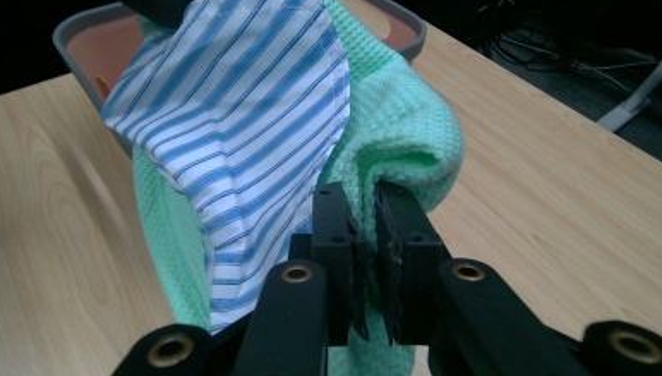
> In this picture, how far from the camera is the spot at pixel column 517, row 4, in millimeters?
1671 mm
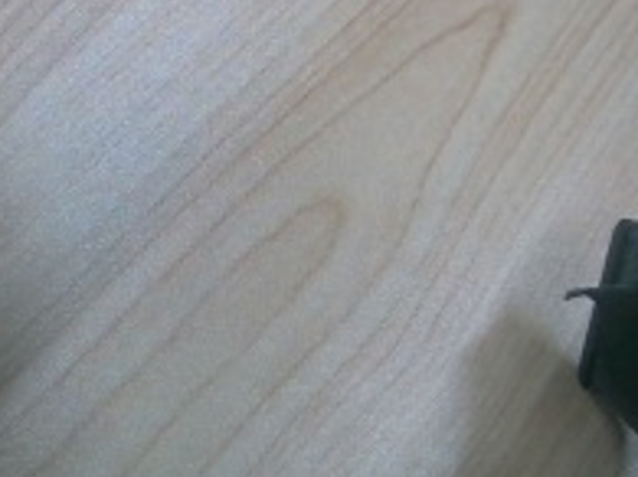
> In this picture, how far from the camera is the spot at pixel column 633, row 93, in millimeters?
126 mm
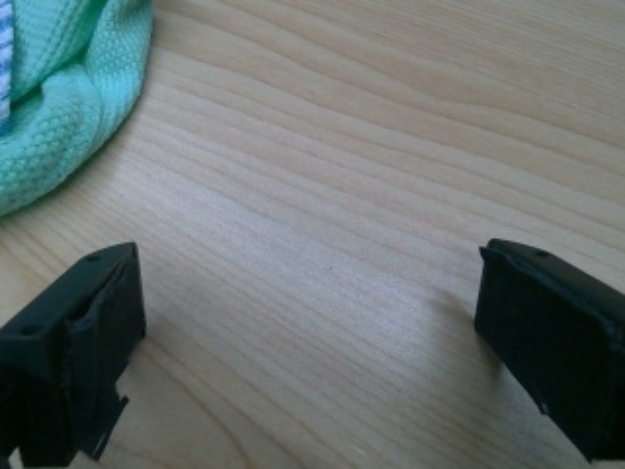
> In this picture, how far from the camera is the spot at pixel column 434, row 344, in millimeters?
105 mm
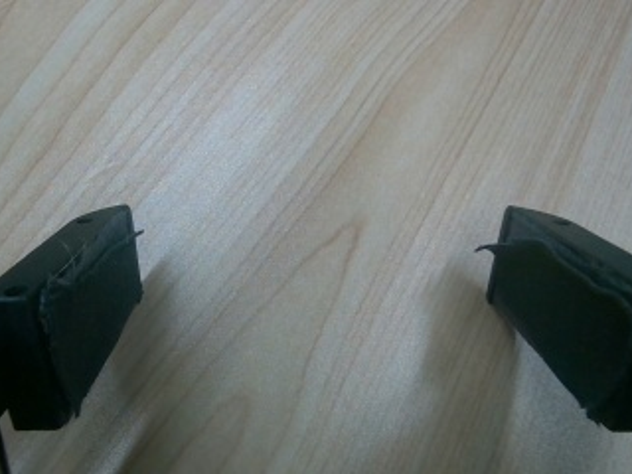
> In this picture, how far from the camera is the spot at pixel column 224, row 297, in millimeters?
98 mm
